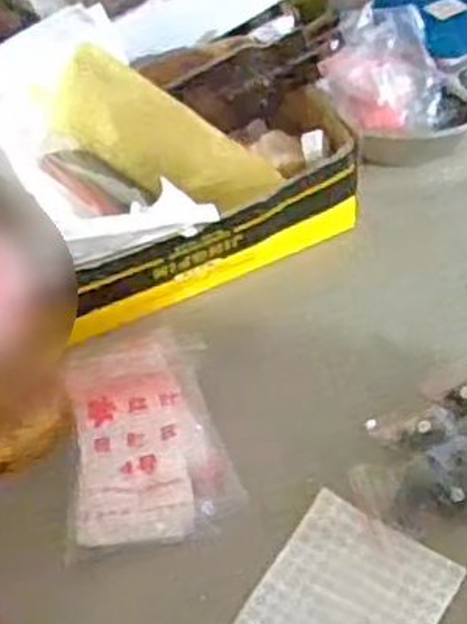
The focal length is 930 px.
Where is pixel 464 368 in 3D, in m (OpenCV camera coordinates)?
(0.194, 0.047, 0.770)

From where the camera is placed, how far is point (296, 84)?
2.968 ft

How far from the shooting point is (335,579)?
2.208 ft

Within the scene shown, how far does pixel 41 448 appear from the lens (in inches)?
31.04

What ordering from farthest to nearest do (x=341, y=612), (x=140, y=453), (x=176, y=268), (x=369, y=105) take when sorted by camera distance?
1. (x=369, y=105)
2. (x=176, y=268)
3. (x=140, y=453)
4. (x=341, y=612)

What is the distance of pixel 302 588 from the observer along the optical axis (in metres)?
0.673

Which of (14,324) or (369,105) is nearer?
(14,324)

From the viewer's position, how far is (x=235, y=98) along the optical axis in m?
1.016

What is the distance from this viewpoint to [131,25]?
38.16 inches

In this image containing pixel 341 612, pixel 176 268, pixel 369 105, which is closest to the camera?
pixel 341 612

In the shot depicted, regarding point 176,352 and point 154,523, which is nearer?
point 154,523

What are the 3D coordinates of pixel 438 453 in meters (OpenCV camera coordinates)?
(0.162, 0.112, 0.723)

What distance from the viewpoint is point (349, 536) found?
693mm

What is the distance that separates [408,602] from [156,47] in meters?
0.633

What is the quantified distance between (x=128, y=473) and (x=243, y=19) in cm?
54.1

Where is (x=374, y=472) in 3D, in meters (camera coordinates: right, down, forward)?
(0.109, 0.124, 0.709)

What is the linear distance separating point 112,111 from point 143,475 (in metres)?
0.350

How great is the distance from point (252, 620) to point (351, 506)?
114 mm

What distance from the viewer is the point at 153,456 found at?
74.5 cm

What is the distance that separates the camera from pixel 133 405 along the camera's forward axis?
773 mm

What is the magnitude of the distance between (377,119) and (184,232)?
0.273 meters

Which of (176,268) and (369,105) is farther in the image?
(369,105)

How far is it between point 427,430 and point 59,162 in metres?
0.417
